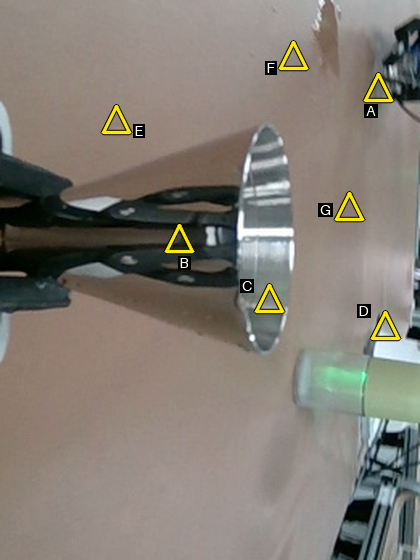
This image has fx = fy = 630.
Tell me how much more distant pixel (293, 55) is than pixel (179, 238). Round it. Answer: The gap is 0.51 m.
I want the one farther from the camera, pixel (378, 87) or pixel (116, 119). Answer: That would be pixel (378, 87).
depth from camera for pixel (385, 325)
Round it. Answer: Maybe 1.38 m.
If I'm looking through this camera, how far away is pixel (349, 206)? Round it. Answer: Estimated at 0.93 m.
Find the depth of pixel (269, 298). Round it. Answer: Depth: 0.16 m.
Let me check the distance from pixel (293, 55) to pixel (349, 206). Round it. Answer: I get 0.35 m.
